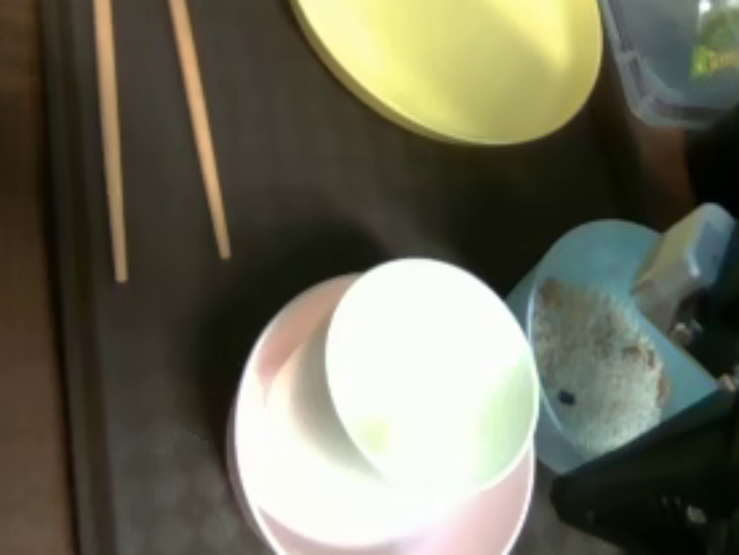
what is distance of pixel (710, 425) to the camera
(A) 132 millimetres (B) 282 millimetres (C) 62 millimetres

B

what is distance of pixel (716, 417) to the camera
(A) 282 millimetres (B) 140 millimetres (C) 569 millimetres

A

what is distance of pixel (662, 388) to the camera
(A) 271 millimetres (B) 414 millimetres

B

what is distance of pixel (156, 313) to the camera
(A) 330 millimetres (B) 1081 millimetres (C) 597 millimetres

A

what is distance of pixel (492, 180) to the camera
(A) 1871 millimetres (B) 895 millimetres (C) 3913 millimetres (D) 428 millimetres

D

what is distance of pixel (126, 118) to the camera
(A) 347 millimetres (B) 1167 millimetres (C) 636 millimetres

A

